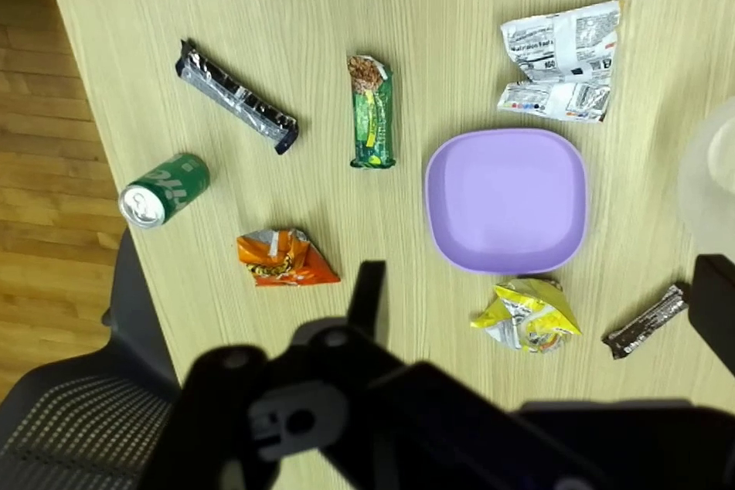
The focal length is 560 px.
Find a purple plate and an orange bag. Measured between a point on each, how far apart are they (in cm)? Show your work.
Purple plate: at (505, 262), depth: about 70.1 cm
Orange bag: at (286, 257), depth: about 69.9 cm
Offset in the image plane: about 27.2 cm
Depth offset = 70.1 - 69.9 = 0.2 cm
Straight-line distance = sqrt(offset in the image plane^2 + depth offset^2) = sqrt(27.2^2 + 0.2^2) = 27.2 cm
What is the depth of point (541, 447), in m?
0.077
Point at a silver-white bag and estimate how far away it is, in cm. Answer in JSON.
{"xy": [565, 60], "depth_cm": 57.1}
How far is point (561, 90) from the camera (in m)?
0.584
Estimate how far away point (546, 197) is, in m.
0.668
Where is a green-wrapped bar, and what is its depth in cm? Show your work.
Pixel: (372, 118)
Edge pixels: (369, 56), (373, 169)
Span in pixels = sqrt((373 - 369)^2 + (169 - 56)^2) = 113 px
Physical span: about 12.7 cm
Distance from the camera = focal length * physical span / span in pixels = 560 * 12.7 / 113 = 62.9 cm
